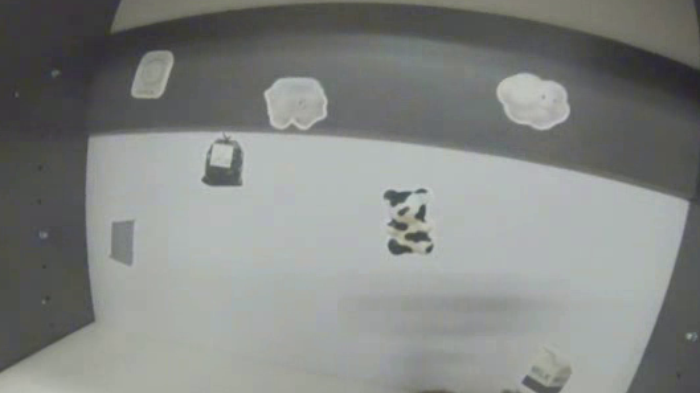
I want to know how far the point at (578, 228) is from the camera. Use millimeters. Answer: 259 millimeters, roughly.
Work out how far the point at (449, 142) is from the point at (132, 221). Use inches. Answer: About 10.3 inches.
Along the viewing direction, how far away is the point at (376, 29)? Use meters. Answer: The depth is 0.282 meters.
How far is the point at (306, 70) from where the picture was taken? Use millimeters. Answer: 294 millimeters from the camera.
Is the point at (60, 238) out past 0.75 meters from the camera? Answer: No
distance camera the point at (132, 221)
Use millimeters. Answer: Its depth is about 333 millimeters.
